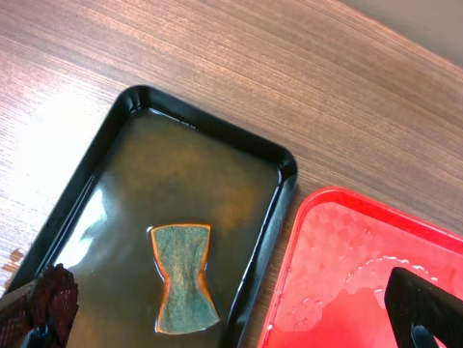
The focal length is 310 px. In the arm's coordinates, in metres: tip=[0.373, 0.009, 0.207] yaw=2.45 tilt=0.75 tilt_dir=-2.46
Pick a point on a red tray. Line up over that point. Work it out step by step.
Red tray: pixel (356, 238)
Spot straight below the gripper: (191, 270)
Offset right in the image ≈ 0.182 m
Offset up in the image ≈ 0.034 m
Image right, in the arm's axes = (cos(yaw), sin(yaw)) = (cos(2.45), sin(2.45)) = (-0.770, 0.638)
Image up, in the arm's axes = (-sin(yaw), cos(yaw)) = (-0.638, -0.770)
Move = offset right × image right + offset up × image up = 0.182 × (-0.770, 0.638) + 0.034 × (-0.638, -0.770) = (-0.162, 0.090) m
Target = tip + move = (0.373, 0.009) + (-0.162, 0.090) = (0.211, 0.099) m
Distance to move = √((-0.162)² + 0.090²) = 0.185 m
Lined up before the move (within 0.02 m)? 0.185 ≥ 0.02, so no
